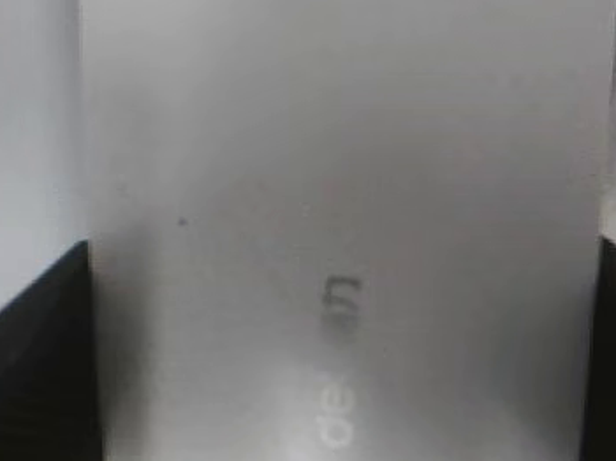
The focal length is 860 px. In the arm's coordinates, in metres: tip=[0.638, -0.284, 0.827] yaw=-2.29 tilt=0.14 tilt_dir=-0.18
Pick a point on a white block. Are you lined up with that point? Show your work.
White block: pixel (345, 182)
Where the gripper would land: (337, 295)
Error right in the image ≈ 0.002 m
Error up in the image ≈ 0.024 m
Image right, in the arm's axes = (cos(yaw), sin(yaw)) = (cos(-2.29), sin(-2.29)) = (-0.659, -0.752)
Image up, in the arm's axes = (-sin(yaw), cos(yaw)) = (0.752, -0.659)
Move = error right × image right + error up × image up = 0.002 × (-0.659, -0.752) + 0.024 × (0.752, -0.659) = (0.017, -0.017) m
New position = tip + move = (0.638, -0.284) + (0.017, -0.017) = (0.655, -0.301) m
Length of the move = √(0.017² + (-0.017)²) = 0.024 m
Lined up (within 0.02 m)? 0.024 ≥ 0.02, so no
